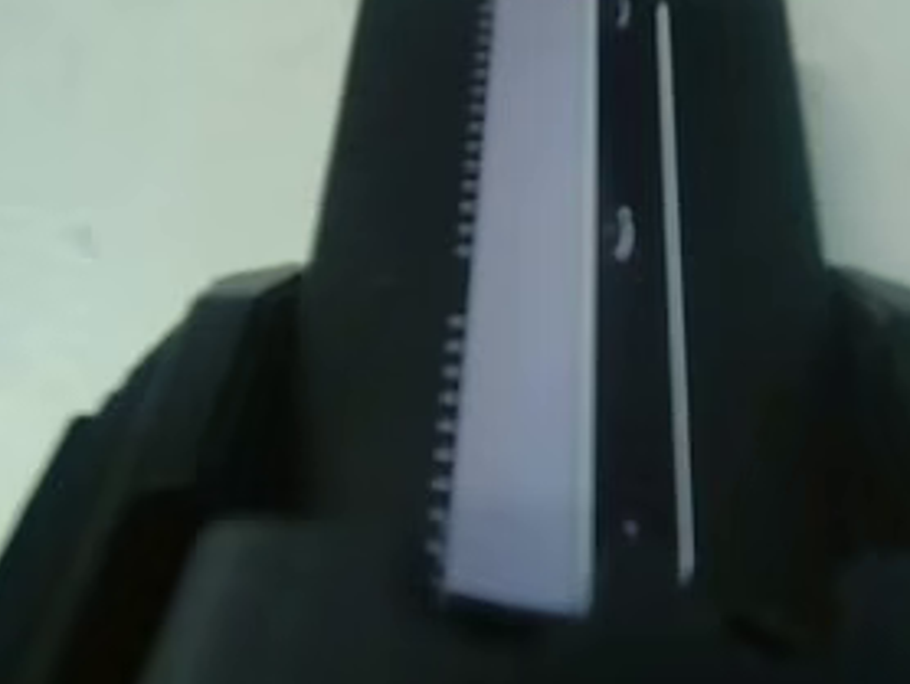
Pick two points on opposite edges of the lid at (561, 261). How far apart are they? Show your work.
Real size ≈ 5.2 cm
Opposite edges: (314, 256), (824, 268)
Apparent size = √((824 - 314)² + (268 - 256)²) = 510 px
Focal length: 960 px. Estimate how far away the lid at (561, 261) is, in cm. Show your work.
Depth = focal length × real size / apparent size = 960 × 5.2 / 510 = 9.8 cm
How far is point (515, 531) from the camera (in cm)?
8.5
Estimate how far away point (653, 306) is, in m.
0.095
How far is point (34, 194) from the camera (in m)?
0.130
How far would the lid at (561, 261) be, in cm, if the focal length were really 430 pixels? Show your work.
Depth = focal length × real size / apparent size = 430 × 5.2 / 510 = 4.4 cm
